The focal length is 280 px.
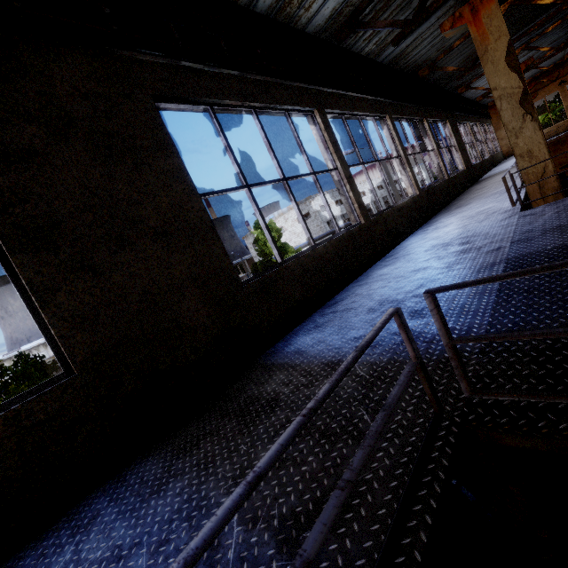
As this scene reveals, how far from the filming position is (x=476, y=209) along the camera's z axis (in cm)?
706

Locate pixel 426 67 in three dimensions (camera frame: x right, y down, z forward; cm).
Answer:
(583, -884, 1162)

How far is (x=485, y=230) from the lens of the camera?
15.4 ft

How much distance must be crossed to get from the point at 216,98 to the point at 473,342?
461 cm

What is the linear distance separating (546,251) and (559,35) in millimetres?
23615

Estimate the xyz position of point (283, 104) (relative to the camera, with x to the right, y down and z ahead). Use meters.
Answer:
(-0.01, -3.37, 5.32)

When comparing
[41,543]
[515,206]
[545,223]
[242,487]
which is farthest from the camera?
[515,206]

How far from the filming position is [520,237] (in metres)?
3.59

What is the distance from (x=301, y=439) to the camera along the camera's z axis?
1.79 metres

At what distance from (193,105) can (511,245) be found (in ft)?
15.0

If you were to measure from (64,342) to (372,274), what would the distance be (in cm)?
465

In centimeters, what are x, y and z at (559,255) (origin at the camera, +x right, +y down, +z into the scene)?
(255, -27, 262)

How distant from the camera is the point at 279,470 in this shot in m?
1.62

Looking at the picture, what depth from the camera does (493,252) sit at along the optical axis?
3.51m

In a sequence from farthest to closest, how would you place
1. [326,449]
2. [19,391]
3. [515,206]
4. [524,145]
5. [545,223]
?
1. [19,391]
2. [524,145]
3. [515,206]
4. [545,223]
5. [326,449]

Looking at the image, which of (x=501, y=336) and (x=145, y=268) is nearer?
(x=501, y=336)

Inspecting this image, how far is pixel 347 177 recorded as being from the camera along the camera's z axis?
20.7ft

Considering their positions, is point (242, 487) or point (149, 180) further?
point (149, 180)

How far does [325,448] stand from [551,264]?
138 centimetres

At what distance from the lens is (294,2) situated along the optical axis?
562cm

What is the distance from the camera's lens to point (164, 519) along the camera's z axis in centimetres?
166

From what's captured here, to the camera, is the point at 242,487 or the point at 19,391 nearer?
the point at 242,487

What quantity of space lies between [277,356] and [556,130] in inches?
1385
